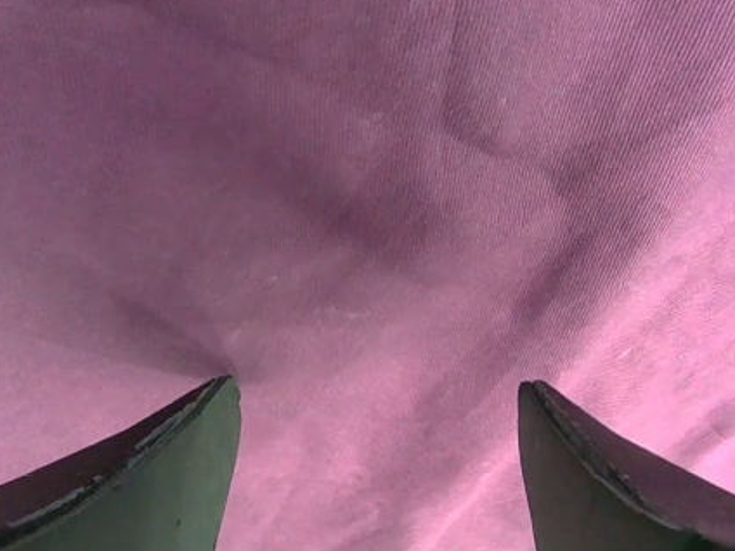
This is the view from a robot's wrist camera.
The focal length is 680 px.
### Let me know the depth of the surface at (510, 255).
5.8 inches

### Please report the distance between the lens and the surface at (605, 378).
7.5 inches

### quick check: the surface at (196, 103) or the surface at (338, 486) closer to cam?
the surface at (196, 103)

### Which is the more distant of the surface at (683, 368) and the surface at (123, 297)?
the surface at (683, 368)

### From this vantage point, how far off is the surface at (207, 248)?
5.2 inches

